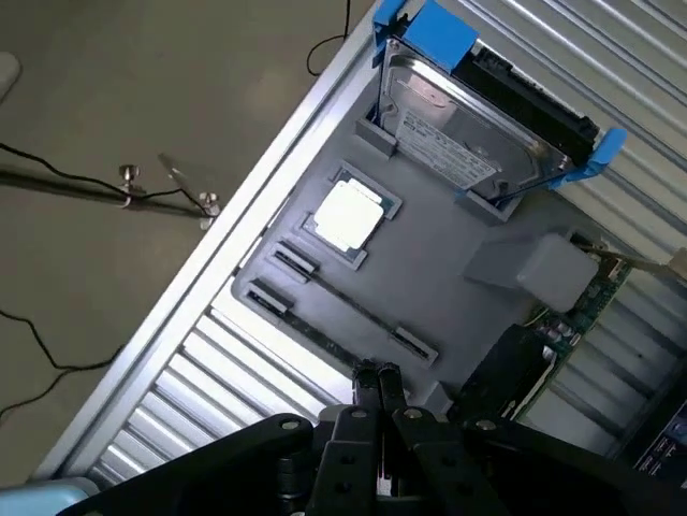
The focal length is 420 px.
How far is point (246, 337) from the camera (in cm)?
34.4
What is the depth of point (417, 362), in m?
0.33
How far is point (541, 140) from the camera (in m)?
0.18
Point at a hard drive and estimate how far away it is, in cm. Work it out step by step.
Pixel: (478, 124)
Edge pixels: (384, 58), (554, 177)
Size in pixels = sqrt((554 - 384)^2 + (177 - 58)^2) = 208 px
Real size: about 9.8 cm
Distance = focal length * real size / size in pixels = 420 * 9.8 / 208 = 19.8 cm
